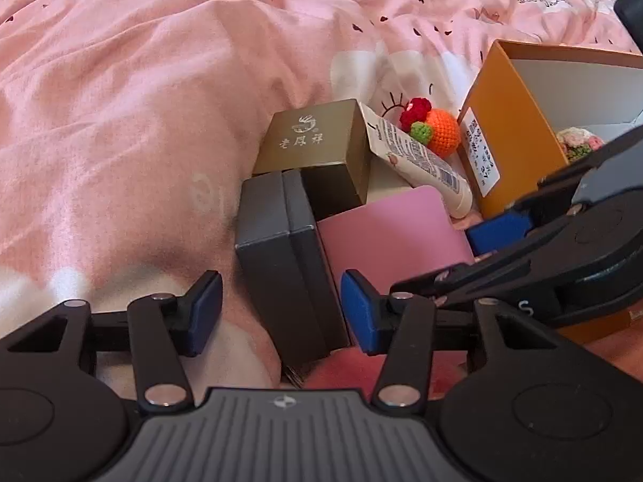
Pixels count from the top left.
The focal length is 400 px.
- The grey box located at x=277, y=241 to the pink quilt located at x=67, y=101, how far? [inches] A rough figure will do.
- 5 inches
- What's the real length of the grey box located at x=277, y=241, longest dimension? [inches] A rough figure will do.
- 4 inches
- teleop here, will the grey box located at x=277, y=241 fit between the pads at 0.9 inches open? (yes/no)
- no
